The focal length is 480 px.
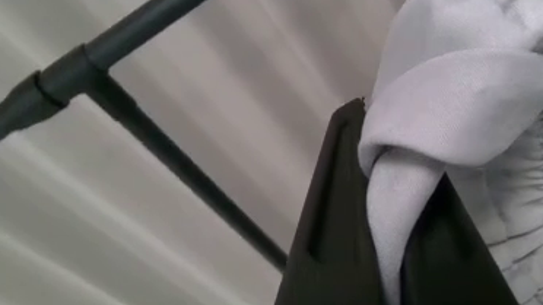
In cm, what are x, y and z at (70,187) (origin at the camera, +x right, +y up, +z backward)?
(-46.1, -8.0, -116.9)

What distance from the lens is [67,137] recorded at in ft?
3.582

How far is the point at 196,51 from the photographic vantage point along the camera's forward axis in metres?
1.053

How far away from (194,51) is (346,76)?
14.45 inches

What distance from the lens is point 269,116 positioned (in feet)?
3.880

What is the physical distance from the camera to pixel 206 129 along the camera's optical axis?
117.1 cm

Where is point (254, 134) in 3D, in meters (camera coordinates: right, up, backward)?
(-0.036, 0.045, -1.206)

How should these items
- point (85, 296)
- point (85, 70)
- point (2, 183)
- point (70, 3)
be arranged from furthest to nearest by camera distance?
point (85, 296) > point (2, 183) > point (70, 3) > point (85, 70)

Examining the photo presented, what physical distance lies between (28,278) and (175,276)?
0.364 meters

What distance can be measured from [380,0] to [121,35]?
0.806 meters

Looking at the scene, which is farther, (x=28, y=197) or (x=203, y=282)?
(x=203, y=282)

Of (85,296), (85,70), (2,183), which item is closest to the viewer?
(85,70)

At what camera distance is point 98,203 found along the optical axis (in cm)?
121.7

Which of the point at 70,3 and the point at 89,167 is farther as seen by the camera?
the point at 89,167

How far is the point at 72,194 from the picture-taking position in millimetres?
1182

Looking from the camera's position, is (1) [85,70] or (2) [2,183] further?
(2) [2,183]

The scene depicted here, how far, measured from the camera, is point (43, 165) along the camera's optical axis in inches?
43.99

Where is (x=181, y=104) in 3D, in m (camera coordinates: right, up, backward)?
(-0.201, 0.112, -1.119)

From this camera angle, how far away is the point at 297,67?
1.118 m

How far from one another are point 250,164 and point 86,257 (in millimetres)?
484

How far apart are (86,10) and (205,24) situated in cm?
22.7

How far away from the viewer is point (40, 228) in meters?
1.210

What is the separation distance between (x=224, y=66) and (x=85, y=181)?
42.7 cm
